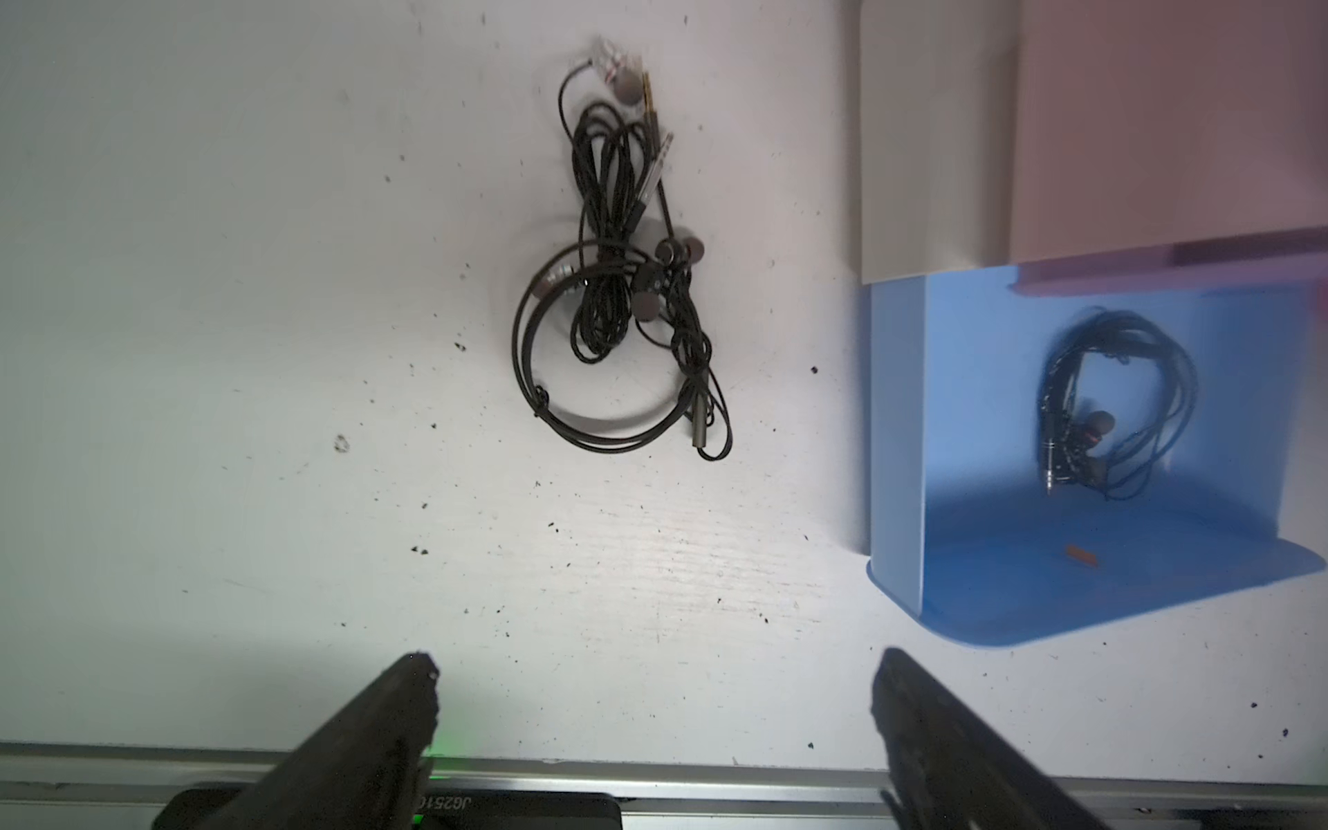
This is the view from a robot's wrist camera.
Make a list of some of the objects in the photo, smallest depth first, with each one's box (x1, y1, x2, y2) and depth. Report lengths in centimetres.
black wired earphones: [512, 42, 733, 461]; 19.7 cm
black wired earphones: [1038, 311, 1198, 500]; 24.3 cm
blue open box: [869, 267, 1325, 646]; 24.9 cm

